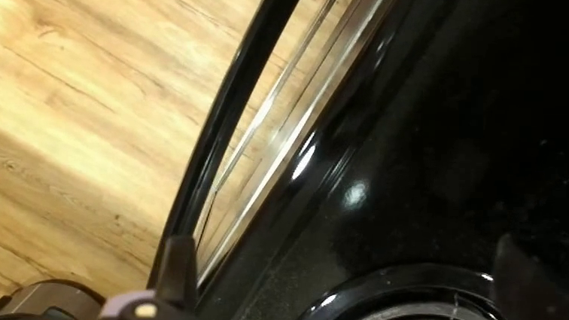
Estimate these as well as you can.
> From this vantage point, how far off is the stove at [439, 160]? (in cm) Format: JSON
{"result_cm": 31.5}
> Which is nearer to the camera, would you say: the surface at [531, 260] or the surface at [482, 44]? Format: JSON
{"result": "surface at [531, 260]"}
> The surface at [10, 230] is how far from the camera? (in cm) Format: JSON
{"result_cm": 114.2}
> What is the depth value of the surface at [365, 45]? (in cm) Format: JSON
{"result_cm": 29.2}
> the depth at the surface at [330, 127]? (in cm) Format: JSON
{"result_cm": 30.1}
